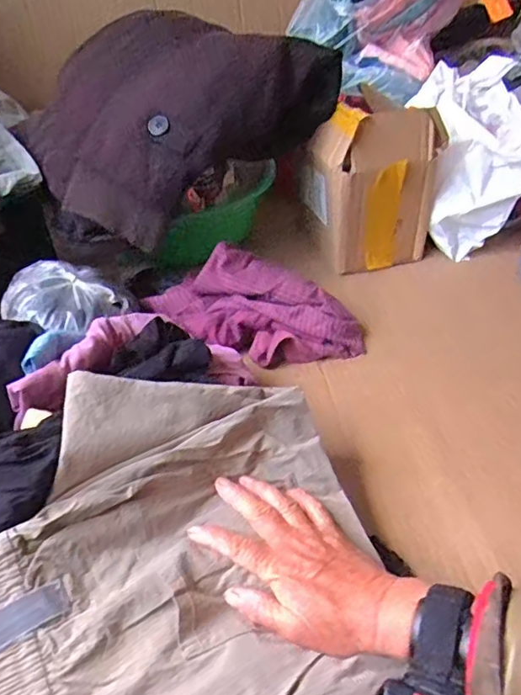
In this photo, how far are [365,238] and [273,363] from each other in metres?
0.261

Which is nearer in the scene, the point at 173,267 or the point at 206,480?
the point at 206,480

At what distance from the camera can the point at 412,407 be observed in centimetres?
64.6

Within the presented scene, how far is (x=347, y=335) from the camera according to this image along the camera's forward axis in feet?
2.297

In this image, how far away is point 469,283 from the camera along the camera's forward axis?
0.826 meters

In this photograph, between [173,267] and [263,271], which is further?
[173,267]

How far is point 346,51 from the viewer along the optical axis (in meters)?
1.001

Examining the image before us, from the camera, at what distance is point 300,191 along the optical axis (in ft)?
3.033

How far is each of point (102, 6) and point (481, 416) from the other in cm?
111.2

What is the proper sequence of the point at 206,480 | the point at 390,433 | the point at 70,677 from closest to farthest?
the point at 70,677 → the point at 206,480 → the point at 390,433

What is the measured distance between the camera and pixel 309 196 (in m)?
0.891

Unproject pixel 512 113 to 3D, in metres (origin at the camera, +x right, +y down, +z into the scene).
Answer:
(0.359, -0.335, 0.807)

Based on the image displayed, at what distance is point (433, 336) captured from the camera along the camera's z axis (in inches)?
28.52

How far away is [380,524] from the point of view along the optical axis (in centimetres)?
52.0

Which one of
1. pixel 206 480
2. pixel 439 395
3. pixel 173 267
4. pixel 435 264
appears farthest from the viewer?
pixel 435 264

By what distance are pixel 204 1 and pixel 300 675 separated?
4.132 feet

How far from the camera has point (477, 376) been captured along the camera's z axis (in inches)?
26.77

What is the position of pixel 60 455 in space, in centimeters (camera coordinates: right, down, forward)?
(-13.9, 7.5, 39.1)

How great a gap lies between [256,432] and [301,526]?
87 millimetres

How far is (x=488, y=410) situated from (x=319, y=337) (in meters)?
0.208

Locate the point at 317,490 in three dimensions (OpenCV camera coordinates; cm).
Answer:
(4.8, 12.0, 47.8)

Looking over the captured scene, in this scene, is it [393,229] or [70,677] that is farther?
[393,229]

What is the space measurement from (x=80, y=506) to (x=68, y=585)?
50mm
